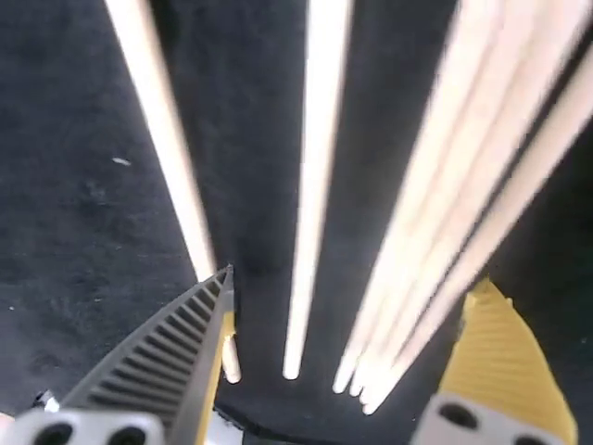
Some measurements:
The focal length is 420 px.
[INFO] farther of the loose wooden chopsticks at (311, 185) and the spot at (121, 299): The spot at (121, 299)
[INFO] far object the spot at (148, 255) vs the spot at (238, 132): The spot at (148, 255)
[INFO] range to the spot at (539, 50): 3 inches
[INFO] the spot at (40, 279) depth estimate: 6 inches
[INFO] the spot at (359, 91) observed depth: 3 inches
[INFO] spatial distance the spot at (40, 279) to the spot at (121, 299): 1 inch
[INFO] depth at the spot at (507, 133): 3 inches
